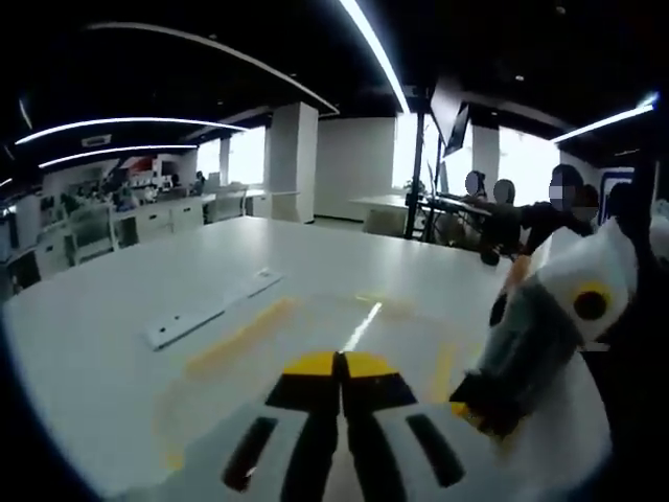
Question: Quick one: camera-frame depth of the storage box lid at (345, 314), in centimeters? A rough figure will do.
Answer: 31

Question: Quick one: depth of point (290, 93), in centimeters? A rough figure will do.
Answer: 347

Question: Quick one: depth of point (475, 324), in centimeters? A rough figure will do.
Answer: 28

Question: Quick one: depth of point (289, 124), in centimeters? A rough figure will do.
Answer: 398

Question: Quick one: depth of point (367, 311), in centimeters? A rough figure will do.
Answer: 32

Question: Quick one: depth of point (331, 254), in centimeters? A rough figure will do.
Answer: 56

